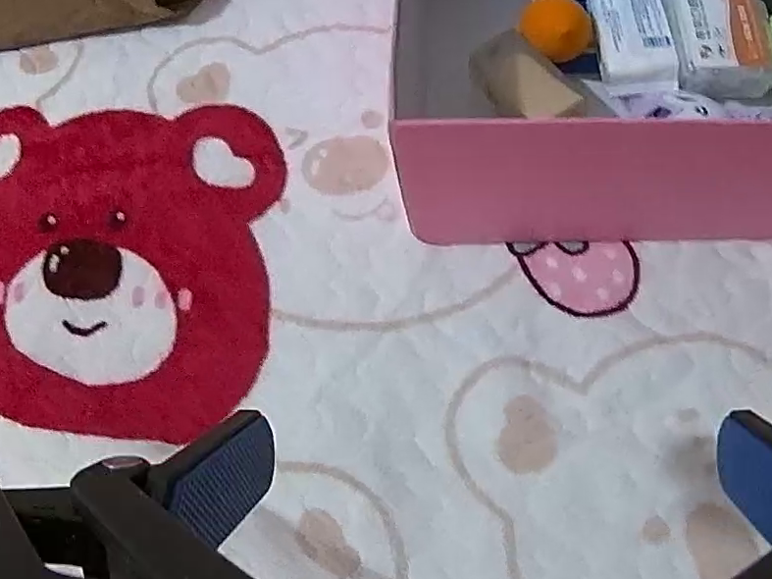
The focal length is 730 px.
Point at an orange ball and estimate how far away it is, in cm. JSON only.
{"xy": [555, 28], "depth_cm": 39.2}
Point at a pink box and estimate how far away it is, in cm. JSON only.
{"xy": [678, 179], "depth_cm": 32.5}
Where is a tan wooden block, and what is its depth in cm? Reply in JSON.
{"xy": [526, 90], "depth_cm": 38.5}
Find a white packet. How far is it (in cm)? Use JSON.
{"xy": [634, 22], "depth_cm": 39.8}
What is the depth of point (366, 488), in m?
0.32
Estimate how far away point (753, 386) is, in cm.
34.3
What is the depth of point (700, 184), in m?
0.33
